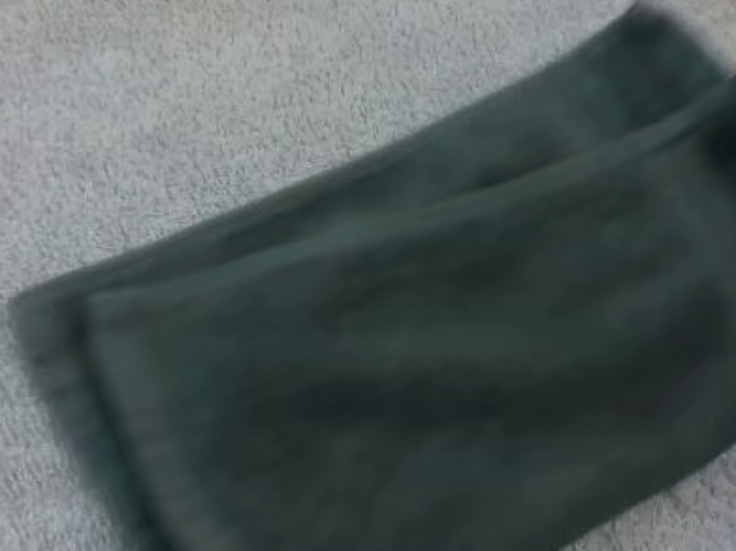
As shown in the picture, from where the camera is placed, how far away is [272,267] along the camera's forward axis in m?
0.37

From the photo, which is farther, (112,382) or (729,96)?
(729,96)

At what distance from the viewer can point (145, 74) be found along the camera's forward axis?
15.87 inches

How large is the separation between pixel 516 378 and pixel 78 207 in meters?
0.15

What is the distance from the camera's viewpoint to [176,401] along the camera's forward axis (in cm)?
34.5

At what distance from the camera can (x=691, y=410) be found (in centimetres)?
39.2

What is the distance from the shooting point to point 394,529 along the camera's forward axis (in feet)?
1.13

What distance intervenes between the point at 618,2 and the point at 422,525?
0.25 metres

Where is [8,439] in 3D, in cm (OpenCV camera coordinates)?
(-10.2, 4.7, 33.2)

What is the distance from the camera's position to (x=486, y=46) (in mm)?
453

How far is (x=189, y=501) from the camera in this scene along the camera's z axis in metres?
0.33

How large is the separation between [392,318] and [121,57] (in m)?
0.13

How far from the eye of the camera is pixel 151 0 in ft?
1.37

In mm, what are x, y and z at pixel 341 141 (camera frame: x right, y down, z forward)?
(-9, -47, 413)

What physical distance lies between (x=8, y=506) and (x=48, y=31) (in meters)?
0.17
